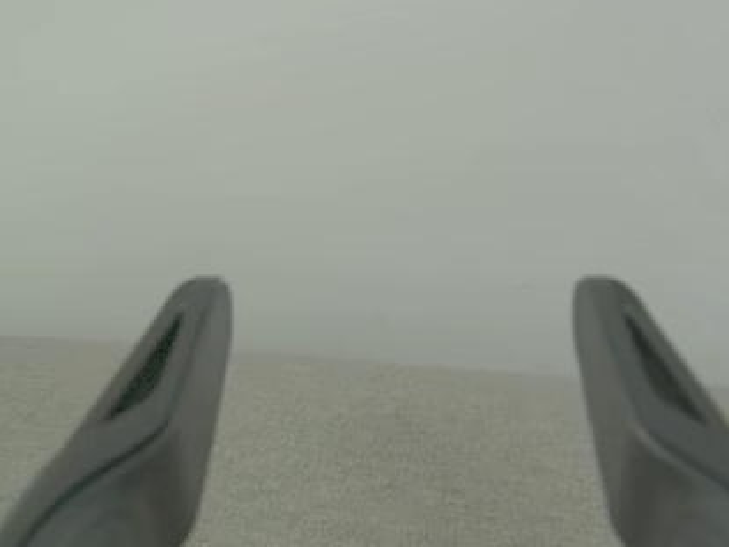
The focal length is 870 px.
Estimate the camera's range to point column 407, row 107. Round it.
Approx. 25 in.
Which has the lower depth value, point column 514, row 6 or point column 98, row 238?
Point column 514, row 6.
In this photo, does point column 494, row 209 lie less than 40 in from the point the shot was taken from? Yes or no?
Yes.
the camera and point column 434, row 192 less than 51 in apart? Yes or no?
Yes.
